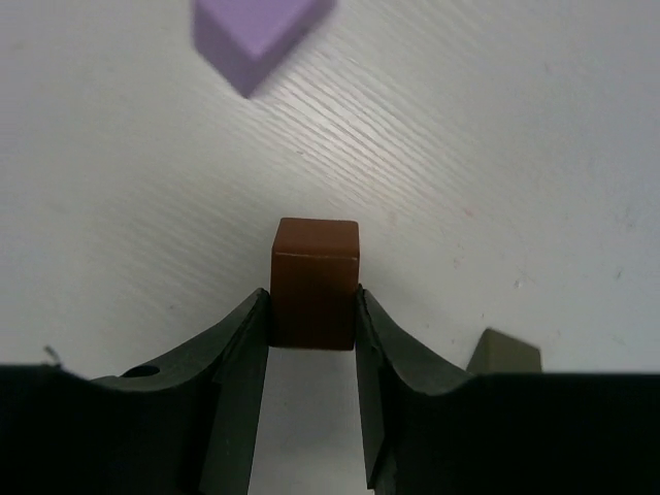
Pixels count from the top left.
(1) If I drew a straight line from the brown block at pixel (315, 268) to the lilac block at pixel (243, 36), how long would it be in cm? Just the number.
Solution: 8
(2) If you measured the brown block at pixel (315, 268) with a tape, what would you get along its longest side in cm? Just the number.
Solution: 5
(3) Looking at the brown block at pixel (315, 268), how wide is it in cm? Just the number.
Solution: 3
